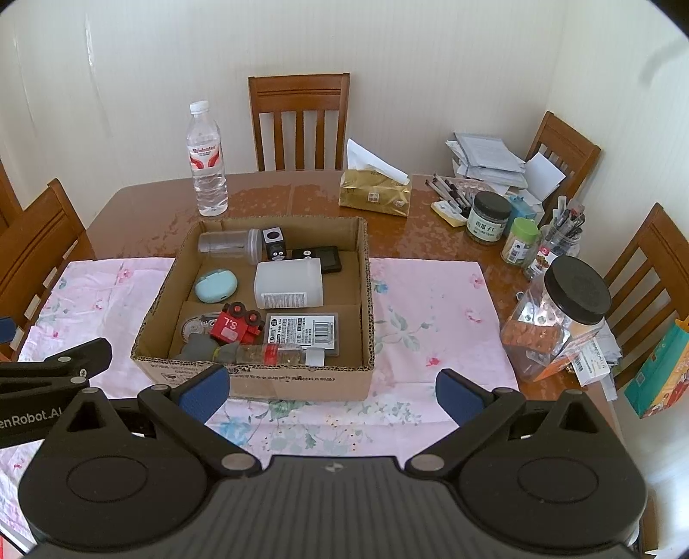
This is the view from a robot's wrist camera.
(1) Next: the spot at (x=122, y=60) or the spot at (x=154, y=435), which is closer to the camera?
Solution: The spot at (x=154, y=435) is nearer the lens.
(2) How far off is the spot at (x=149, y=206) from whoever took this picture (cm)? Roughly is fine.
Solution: 61 centimetres, roughly.
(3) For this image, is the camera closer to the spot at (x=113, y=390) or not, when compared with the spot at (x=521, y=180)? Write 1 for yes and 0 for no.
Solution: 1
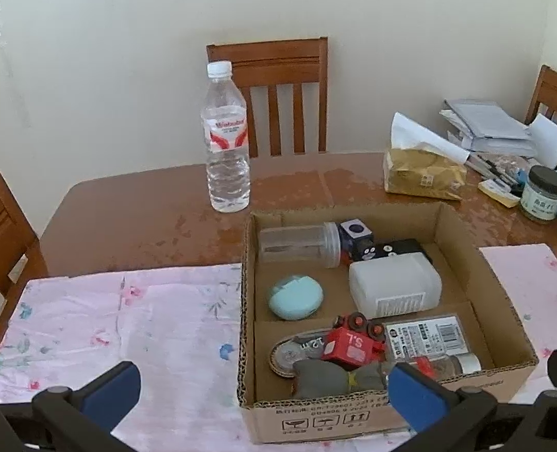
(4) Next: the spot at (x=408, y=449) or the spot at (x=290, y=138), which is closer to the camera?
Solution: The spot at (x=408, y=449) is nearer the lens.
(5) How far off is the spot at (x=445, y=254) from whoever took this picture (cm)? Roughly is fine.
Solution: 46 centimetres, roughly.
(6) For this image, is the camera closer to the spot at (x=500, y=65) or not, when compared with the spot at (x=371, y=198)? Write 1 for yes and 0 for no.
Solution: 0
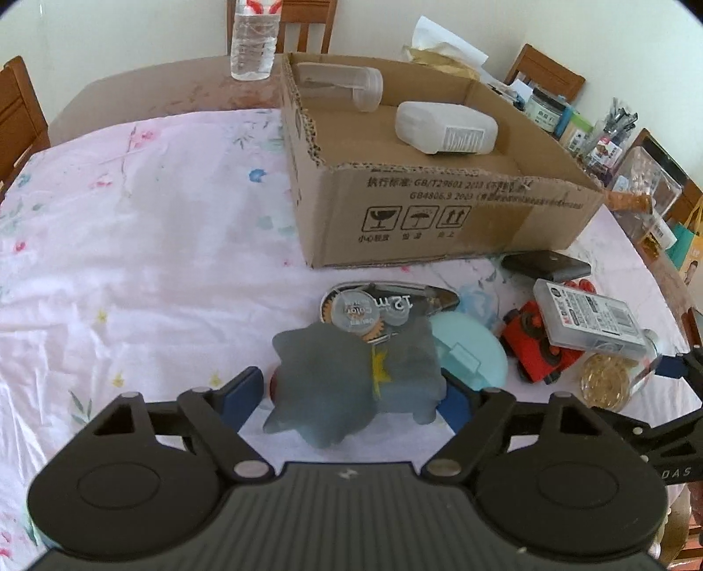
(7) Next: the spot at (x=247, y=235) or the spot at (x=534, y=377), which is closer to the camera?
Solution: The spot at (x=534, y=377) is nearer the lens.
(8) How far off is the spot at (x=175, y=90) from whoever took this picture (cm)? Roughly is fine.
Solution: 34 centimetres, roughly.
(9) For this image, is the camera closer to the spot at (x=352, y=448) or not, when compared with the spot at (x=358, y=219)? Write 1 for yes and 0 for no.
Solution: 1
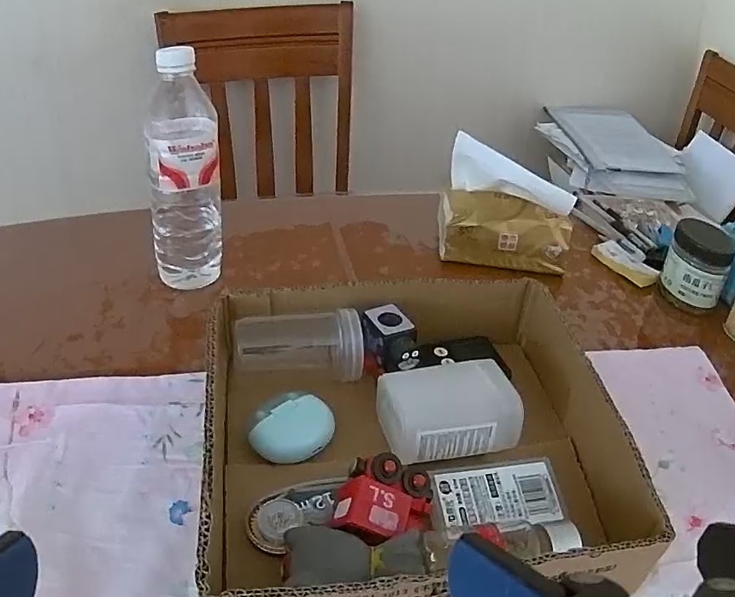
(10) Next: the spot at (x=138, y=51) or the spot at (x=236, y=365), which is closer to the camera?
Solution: The spot at (x=236, y=365) is nearer the lens.
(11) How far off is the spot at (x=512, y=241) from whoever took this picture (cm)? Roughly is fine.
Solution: 63 centimetres, roughly.
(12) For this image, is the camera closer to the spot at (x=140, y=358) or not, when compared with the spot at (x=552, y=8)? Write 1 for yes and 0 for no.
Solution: 1
